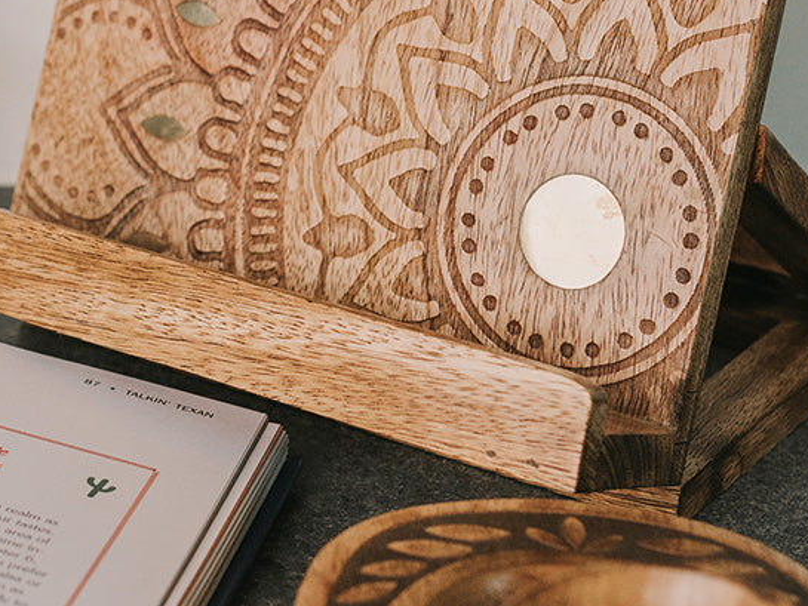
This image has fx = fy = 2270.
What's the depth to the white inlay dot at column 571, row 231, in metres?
0.599 m.
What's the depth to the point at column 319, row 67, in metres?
0.633 m.
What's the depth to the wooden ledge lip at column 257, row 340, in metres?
0.601 m.
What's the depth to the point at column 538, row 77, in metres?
0.605 m.
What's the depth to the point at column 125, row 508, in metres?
0.563 m.
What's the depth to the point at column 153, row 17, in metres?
0.654 m.
